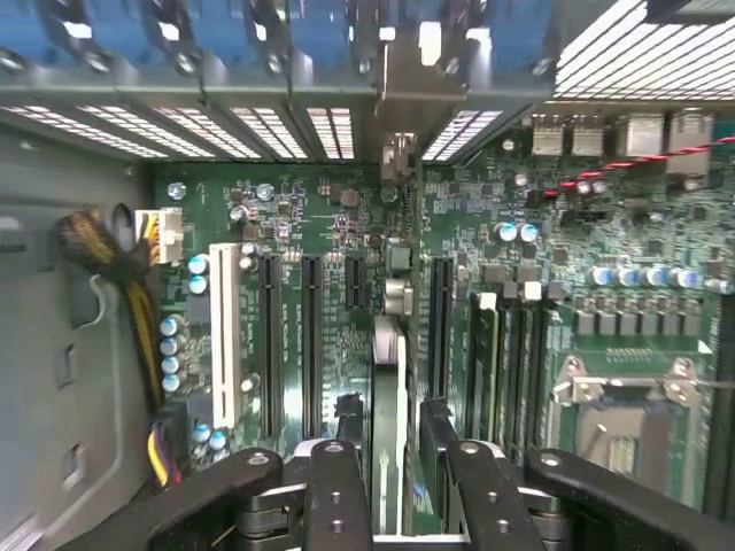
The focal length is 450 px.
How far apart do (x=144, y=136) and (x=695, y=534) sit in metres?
0.178

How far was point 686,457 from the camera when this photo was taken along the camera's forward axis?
227 millimetres

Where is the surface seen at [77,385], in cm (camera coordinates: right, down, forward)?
(-10.8, 3.9, 16.8)

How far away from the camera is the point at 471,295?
21.8 cm

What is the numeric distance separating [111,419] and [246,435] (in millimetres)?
61

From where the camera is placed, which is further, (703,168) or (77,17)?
(703,168)

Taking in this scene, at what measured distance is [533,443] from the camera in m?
0.225

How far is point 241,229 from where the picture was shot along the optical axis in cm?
21.4

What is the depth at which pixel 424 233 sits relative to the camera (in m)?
0.216

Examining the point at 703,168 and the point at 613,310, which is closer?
the point at 703,168

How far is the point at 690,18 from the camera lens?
0.085 metres

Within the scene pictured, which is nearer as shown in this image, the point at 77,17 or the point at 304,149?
the point at 77,17

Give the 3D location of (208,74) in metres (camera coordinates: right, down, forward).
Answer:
(-0.036, -0.048, 0.103)

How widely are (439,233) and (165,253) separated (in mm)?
124

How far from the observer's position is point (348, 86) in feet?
0.347

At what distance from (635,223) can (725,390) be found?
3.81 inches

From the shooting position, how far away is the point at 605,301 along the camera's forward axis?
219 mm

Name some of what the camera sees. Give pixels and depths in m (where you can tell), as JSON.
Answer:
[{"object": "gpu", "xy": [391, 350]}, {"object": "CPU socket", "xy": [626, 413], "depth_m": 0.223}]
